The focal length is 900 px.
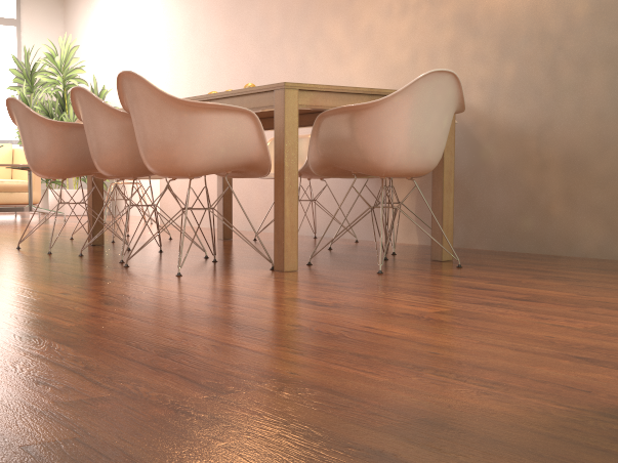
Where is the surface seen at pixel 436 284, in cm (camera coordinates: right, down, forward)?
(48, 20, 349)

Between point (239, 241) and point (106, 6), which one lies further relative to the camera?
point (106, 6)

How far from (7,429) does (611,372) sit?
3.95 feet

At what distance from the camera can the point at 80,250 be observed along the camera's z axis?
507 centimetres

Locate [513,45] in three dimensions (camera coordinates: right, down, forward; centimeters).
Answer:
(111, -101, 509)

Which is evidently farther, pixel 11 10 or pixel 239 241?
pixel 11 10

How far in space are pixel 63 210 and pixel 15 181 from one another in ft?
2.57

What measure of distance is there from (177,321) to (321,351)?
22.9 inches

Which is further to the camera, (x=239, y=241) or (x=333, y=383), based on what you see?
(x=239, y=241)

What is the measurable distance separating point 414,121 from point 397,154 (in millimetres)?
155

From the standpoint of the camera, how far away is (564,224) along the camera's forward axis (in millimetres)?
4867

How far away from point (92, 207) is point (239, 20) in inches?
96.3

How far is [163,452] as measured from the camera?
128cm

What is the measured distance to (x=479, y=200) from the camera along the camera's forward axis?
17.4ft

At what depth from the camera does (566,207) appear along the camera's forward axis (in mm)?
4852

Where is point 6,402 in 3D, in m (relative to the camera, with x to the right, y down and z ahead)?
(-0.53, 0.30, 1.55)

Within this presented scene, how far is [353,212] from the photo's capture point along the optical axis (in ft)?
20.3

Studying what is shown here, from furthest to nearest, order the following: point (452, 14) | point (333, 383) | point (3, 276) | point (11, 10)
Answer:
point (11, 10) > point (452, 14) > point (3, 276) > point (333, 383)

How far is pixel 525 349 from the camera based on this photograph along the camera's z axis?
2.14 m

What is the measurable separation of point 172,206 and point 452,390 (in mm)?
6656

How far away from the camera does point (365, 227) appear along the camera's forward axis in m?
6.09

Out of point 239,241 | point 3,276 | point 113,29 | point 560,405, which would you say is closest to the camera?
point 560,405

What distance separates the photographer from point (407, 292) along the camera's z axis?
3221 mm
